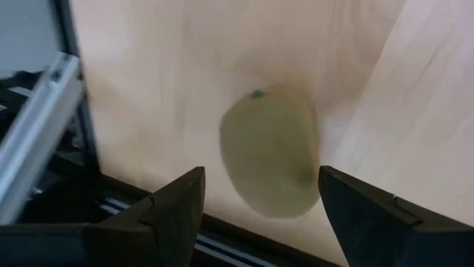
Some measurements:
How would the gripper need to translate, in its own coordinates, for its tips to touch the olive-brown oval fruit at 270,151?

0.5 cm right, 0.7 cm up, 1.1 cm forward

